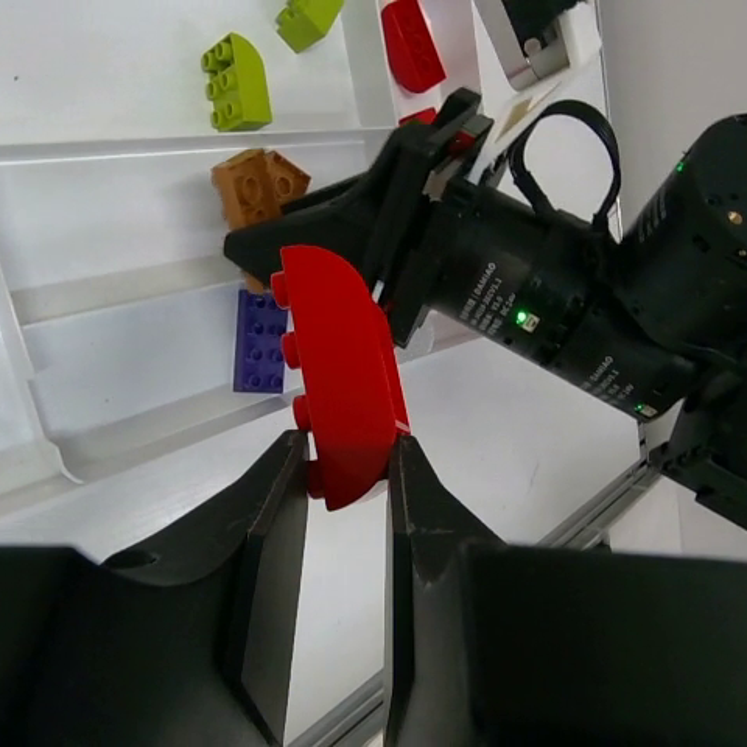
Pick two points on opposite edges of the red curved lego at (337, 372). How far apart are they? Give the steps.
Actual span ~ 2.2 cm
Edges: (304, 379), (395, 362)
Apparent span = sqrt((395 - 304)**2 + (379 - 362)**2) = 93 px
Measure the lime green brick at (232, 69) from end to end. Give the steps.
Actual span ~ 5.1 cm
Edges: (227, 35), (243, 129)
Apparent span = sqrt((243 - 227)**2 + (129 - 35)**2) = 95 px
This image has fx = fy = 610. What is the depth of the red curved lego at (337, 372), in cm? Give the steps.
Depth = focal length * actual span / apparent span = 610 * 2.2 / 93 = 14.4 cm
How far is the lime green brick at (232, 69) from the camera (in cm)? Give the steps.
Depth = focal length * actual span / apparent span = 610 * 5.1 / 95 = 32.7 cm
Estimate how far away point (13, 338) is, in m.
0.296
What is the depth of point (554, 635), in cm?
3.2
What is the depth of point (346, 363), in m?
0.141
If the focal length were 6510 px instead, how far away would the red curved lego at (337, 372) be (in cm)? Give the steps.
Depth = focal length * actual span / apparent span = 6510 * 2.2 / 93 = 154.0 cm
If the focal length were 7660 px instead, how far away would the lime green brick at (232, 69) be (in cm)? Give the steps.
Depth = focal length * actual span / apparent span = 7660 * 5.1 / 95 = 411.2 cm
